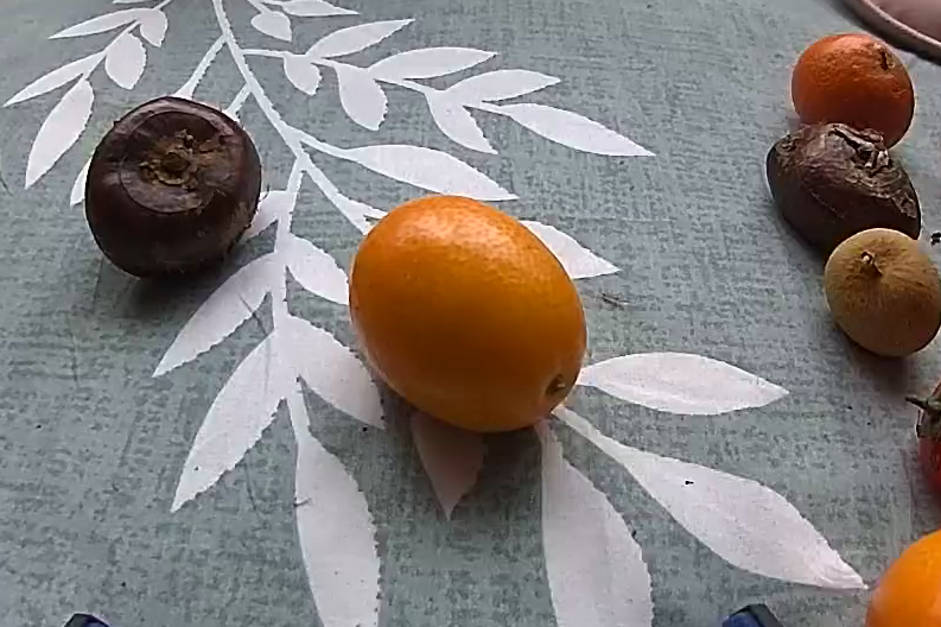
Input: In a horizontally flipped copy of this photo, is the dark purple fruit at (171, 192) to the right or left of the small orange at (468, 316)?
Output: right
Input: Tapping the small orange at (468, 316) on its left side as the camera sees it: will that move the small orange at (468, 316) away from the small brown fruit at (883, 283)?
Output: no
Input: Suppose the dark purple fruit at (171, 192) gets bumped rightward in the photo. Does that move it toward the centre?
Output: yes
